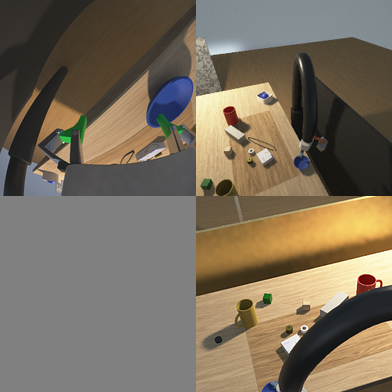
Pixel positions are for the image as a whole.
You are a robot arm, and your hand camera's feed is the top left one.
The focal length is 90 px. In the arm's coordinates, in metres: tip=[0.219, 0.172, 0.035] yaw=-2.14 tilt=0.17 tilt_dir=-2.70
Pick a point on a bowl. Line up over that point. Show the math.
Bowl: pixel (170, 100)
Where the gripper would land: (120, 107)
Gap right in the image ≈ 0.073 m
Gap up in the image ≈ 0.007 m
Image right, in the arm's axes = (cos(yaw), sin(yaw)) = (cos(-2.14), sin(-2.14)) = (-0.539, -0.842)
Image up, in the arm's axes = (-sin(yaw), cos(yaw)) = (0.842, -0.539)
Move = gap right * image right + gap up * image up = 0.073 * (-0.539, -0.842) + 0.007 * (0.842, -0.539) = (-0.033, -0.065) m
New position = tip + move = (0.219, 0.172) + (-0.033, -0.065) = (0.186, 0.107) m
Length of the move = sqrt((-0.033)^2 + (-0.065)^2) = 0.073 m
Lined up already (within 0.02 m)? 0.073 >= 0.02, so no
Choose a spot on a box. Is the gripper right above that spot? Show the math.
Box: pixel (150, 150)
Where the gripper would land: (120, 107)
Gap right in the image ≈ 0.095 m
Gap up in the image ≈ -0.143 m
Image right, in the arm's axes = (cos(yaw), sin(yaw)) = (cos(-2.14), sin(-2.14)) = (-0.539, -0.842)
Image up, in the arm's axes = (-sin(yaw), cos(yaw)) = (0.842, -0.539)
Move = gap right * image right + gap up * image up = 0.095 * (-0.539, -0.842) + (-0.143) * (0.842, -0.539) = (-0.172, -0.003) m
New position = tip + move = (0.219, 0.172) + (-0.172, -0.003) = (0.047, 0.169) m
Length of the move = sqrt((-0.172)^2 + (-0.003)^2) = 0.172 m
Lined up (within 0.02 m)? 0.172 >= 0.02, so no
